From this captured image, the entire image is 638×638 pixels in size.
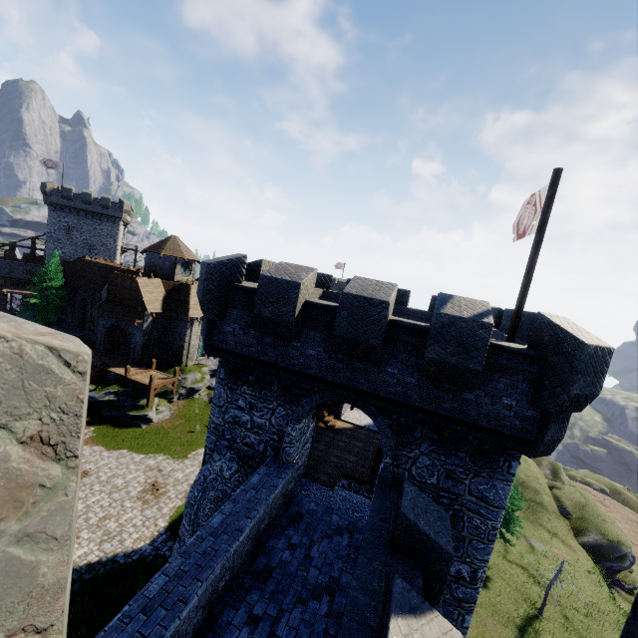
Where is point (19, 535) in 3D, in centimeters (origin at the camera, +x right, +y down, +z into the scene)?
(-72, 52, 77)

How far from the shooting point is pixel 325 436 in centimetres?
1609

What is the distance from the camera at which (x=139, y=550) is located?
59.2 feet

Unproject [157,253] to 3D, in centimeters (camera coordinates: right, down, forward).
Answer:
(-1804, -727, 3553)

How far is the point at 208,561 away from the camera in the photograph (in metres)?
6.72

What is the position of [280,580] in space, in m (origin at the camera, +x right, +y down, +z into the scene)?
(-0.93, 6.34, 7.73)

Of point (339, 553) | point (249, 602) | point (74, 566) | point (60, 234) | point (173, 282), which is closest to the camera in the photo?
point (249, 602)

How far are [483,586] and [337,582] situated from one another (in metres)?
23.5

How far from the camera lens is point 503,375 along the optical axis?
26.6 ft

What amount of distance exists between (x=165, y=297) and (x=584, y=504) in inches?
2126

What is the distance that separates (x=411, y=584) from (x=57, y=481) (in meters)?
7.83

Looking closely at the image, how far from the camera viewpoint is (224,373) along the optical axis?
1129 cm

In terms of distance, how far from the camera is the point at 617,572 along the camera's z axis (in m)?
31.4

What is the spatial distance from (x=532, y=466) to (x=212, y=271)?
5357 cm

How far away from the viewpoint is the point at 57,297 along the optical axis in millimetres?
38750

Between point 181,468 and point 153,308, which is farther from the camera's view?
point 153,308

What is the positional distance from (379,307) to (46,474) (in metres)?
8.02

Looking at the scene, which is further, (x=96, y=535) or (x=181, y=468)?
(x=181, y=468)

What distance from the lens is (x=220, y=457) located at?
11.3 metres

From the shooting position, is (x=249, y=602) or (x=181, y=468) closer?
(x=249, y=602)

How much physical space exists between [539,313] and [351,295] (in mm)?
4731

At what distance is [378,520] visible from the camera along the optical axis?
313 inches

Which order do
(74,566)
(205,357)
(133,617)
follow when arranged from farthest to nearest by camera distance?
1. (205,357)
2. (74,566)
3. (133,617)
